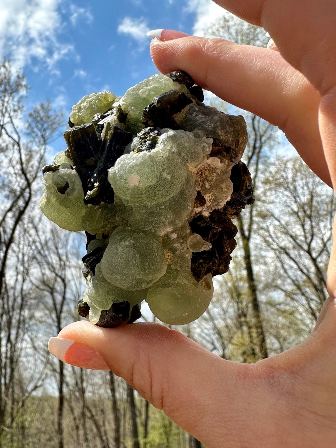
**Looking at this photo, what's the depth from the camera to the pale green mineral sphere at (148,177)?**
Maybe 0.142 meters.

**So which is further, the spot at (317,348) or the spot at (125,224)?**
The farther one is the spot at (125,224).

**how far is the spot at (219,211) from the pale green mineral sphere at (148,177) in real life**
Estimated: 0.035 meters.

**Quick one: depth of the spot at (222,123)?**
Roughly 0.161 meters.

